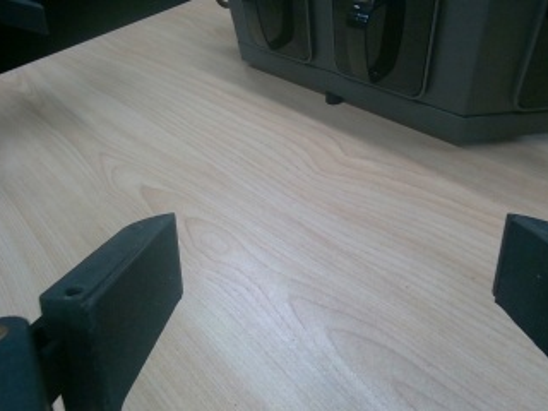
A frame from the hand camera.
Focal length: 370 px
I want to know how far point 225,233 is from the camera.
about 25.1 centimeters
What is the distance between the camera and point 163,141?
about 34.0 centimeters
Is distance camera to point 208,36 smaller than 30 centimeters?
no
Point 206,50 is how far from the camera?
about 47.0 centimeters
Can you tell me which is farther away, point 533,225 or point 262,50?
point 262,50
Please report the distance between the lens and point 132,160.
about 32.7 centimeters
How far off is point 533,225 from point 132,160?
about 30.7 centimeters
